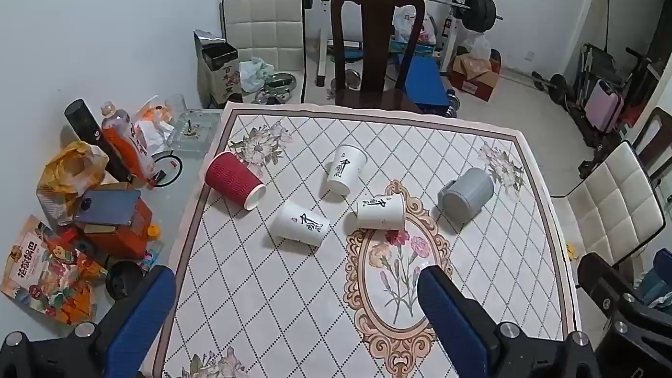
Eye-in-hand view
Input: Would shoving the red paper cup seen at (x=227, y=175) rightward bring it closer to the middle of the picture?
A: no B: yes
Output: B
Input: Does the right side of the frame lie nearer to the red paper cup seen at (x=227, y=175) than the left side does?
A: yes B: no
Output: B
